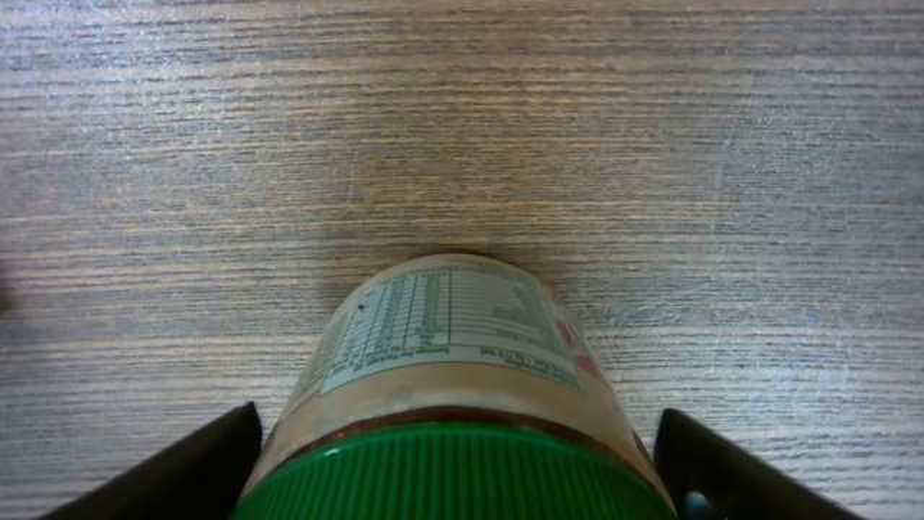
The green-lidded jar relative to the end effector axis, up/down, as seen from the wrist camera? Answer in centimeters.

Nudge it 2.6 centimetres up.

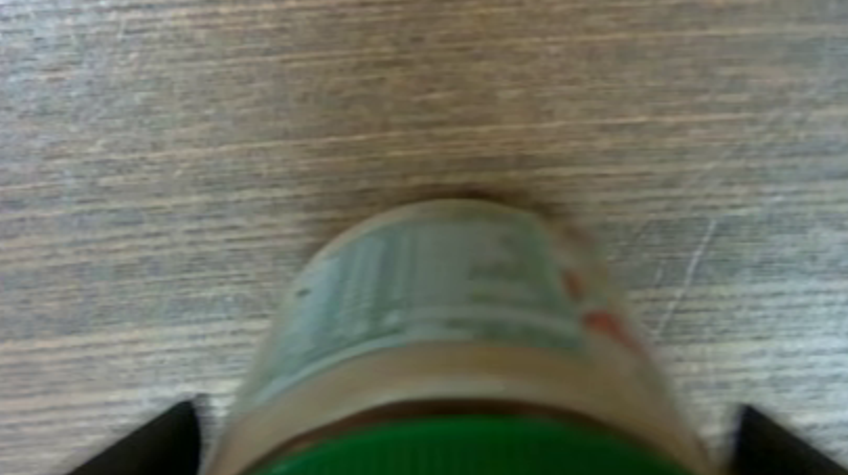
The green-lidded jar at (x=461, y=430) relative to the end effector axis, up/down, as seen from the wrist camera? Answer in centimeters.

Nudge it 2.5 centimetres up.

